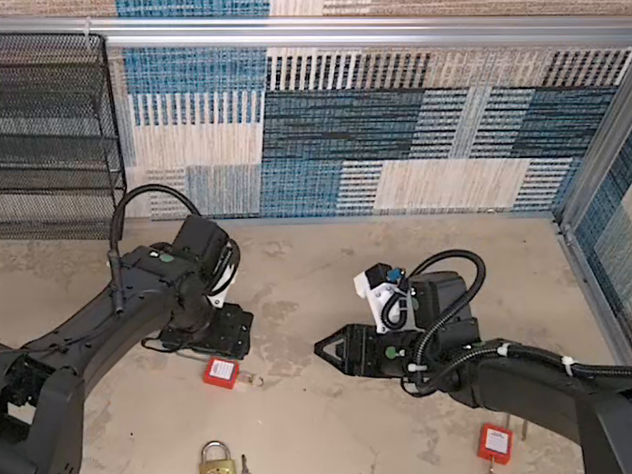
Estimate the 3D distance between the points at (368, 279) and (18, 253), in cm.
61.4
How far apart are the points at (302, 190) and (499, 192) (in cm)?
36.1
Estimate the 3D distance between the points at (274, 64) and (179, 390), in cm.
51.2
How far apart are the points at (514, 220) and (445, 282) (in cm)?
59.2
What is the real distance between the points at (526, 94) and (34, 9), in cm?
76.5
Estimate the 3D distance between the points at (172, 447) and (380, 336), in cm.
32.2
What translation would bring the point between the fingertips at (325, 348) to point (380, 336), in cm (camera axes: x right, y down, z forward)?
5.5, -2.2, -8.9
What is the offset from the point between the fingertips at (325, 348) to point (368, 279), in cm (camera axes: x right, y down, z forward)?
4.8, -9.6, -5.3
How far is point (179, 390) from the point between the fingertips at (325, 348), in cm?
22.4
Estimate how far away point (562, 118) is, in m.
1.138
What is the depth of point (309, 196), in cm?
124.9
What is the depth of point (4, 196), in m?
1.214
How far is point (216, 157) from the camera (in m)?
1.176
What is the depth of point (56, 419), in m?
0.548
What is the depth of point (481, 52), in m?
1.045
